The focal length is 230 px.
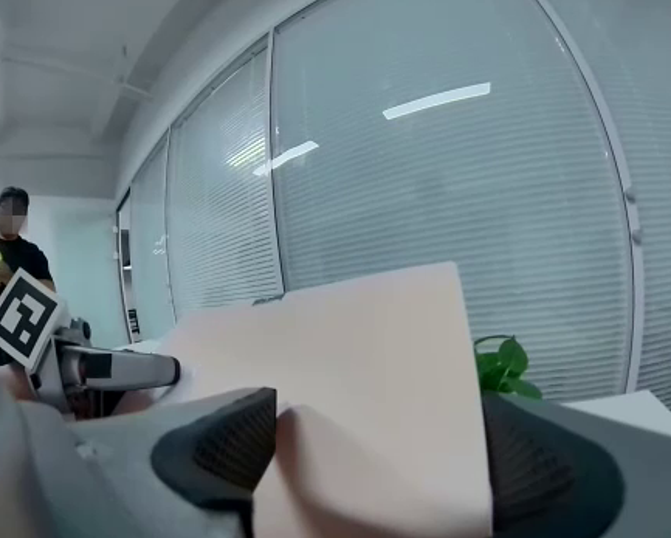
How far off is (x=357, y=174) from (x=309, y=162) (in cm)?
20.7

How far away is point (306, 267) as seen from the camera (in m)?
0.829

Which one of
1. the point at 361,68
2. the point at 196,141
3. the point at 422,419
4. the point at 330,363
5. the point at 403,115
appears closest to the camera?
the point at 422,419

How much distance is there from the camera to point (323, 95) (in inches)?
29.94

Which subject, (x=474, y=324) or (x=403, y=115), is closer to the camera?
(x=474, y=324)

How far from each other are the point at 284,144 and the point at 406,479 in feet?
3.272

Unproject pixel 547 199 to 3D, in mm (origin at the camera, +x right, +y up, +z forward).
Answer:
(505, 178, 416)

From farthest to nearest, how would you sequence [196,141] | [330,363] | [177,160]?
[177,160]
[196,141]
[330,363]

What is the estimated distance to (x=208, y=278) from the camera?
118.1 cm

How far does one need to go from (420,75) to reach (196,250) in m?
1.313

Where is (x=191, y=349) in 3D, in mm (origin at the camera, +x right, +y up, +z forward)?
(-107, -57, 158)

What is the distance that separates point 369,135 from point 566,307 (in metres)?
0.739

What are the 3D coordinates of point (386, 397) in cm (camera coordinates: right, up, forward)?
(1.8, -4.8, 7.8)

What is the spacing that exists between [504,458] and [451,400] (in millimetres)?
28

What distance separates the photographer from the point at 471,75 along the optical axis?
485 mm

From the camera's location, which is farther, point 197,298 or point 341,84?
point 197,298

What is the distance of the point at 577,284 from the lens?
15.10 inches

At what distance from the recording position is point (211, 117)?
1.175 metres

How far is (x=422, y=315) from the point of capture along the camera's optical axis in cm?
9.8

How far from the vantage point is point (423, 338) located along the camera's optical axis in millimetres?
91

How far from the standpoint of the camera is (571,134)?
36.1cm

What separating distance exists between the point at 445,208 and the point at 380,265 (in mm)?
245
